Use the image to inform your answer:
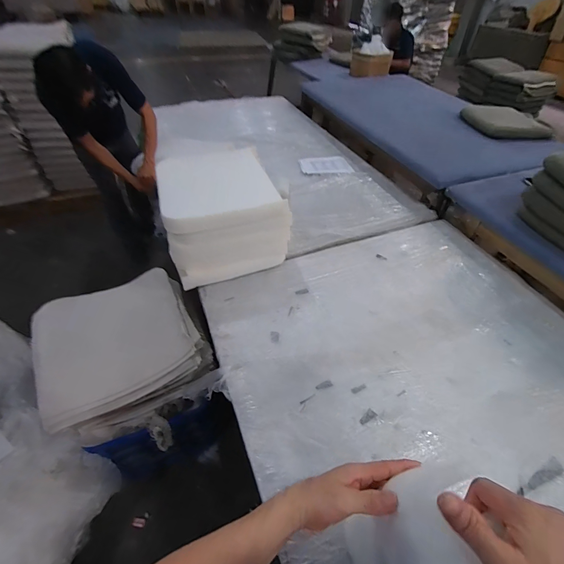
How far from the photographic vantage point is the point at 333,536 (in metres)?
0.651

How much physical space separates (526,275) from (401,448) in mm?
1018

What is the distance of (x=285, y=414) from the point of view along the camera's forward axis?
84.7cm

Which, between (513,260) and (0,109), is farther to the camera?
(0,109)

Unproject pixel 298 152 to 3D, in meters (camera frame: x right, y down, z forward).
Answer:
(0.109, -0.837, 1.959)

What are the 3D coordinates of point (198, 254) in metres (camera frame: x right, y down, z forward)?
(-0.299, -0.098, 1.085)

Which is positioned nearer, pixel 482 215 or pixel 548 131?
pixel 482 215

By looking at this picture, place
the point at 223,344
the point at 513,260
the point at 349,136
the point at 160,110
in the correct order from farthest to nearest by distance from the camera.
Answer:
the point at 349,136, the point at 160,110, the point at 513,260, the point at 223,344

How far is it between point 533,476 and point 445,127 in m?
1.948

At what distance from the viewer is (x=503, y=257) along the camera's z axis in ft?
4.523

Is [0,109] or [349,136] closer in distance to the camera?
[0,109]

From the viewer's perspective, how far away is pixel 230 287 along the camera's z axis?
3.756ft

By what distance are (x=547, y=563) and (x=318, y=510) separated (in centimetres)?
22.3

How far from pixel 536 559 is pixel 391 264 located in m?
1.083

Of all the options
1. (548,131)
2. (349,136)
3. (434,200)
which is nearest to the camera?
(434,200)

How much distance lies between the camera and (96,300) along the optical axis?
44.82 inches

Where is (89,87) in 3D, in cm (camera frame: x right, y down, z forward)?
(-80.2, -81.0, 126.5)

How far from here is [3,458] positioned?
102.8 centimetres

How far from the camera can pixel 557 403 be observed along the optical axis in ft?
2.861

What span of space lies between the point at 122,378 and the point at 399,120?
2.299 m

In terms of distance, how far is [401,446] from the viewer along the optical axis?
2.548 feet

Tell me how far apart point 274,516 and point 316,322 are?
2.256ft

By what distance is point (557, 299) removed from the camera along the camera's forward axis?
1226 millimetres
